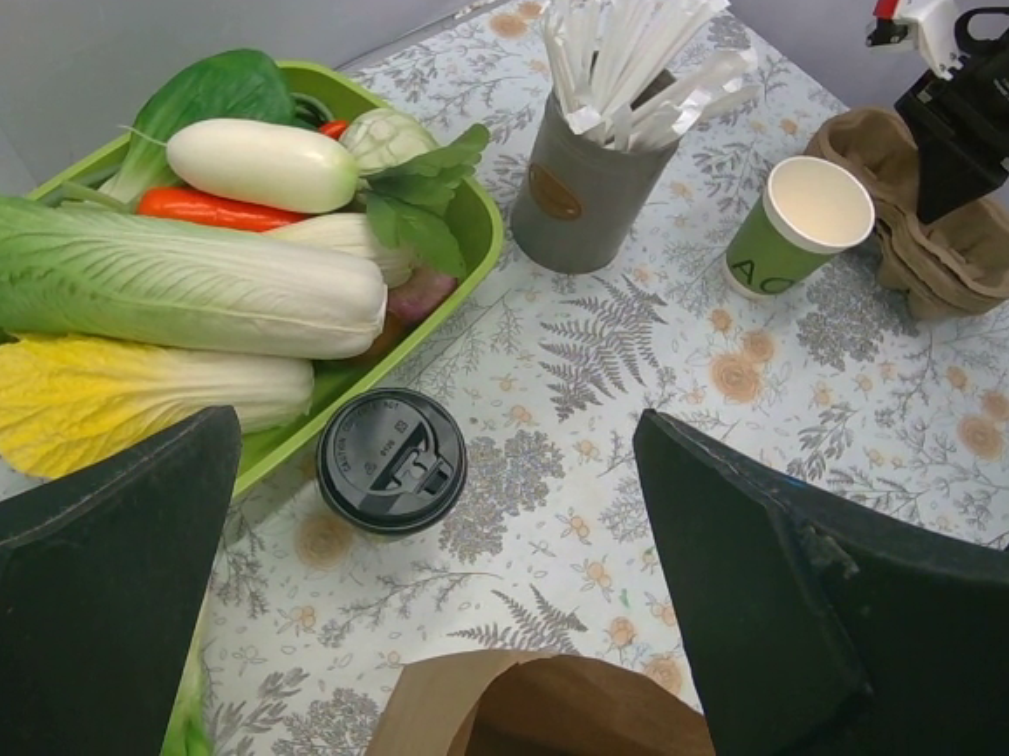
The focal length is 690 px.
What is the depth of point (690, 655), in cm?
11.9
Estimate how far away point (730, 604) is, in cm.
10.2
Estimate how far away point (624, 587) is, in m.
0.50
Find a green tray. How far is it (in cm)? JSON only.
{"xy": [475, 219], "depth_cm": 54.5}
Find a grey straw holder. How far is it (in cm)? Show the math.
Pixel: (583, 192)
Edges: (528, 172), (637, 215)
Size in pixels = √((637 - 528)² + (215 - 172)²) = 117 px
Physical size ≈ 9.5 cm
Distance = focal length × physical size / size in pixels = 690 × 9.5 / 117 = 56.0 cm
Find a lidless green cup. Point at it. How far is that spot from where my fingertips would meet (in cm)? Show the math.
Where the fingertips would meet: at (437, 426), depth ≈ 14.9 cm
Lidless green cup: at (816, 213), depth ≈ 53.7 cm
Ahead = object depth - fingertip depth = 53.7 - 14.9 = 38.8 cm
Right of the fingertips ≈ 29.6 cm
Down from the fingertips ≈ -12.0 cm
Distance = √(ahead² + right² + down²) = √(38.8² + 29.6² + (-12.0)²) = 50.3 cm
